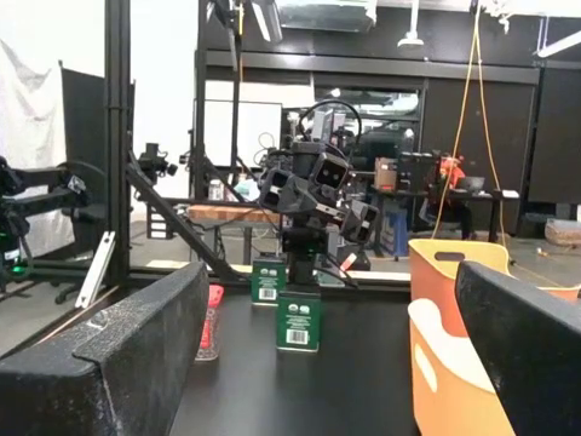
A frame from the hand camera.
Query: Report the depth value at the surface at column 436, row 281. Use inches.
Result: That's 21.8 in.
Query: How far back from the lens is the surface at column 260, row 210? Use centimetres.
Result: Somewhere near 186.0 cm.
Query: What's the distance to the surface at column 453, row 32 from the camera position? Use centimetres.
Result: Its depth is about 420.8 cm.
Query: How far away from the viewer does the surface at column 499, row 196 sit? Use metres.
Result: I'd estimate 4.354 m.
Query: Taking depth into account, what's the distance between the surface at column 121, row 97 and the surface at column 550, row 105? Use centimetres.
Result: My estimate is 489.6 cm.
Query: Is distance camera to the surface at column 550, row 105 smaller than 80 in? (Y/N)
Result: N.
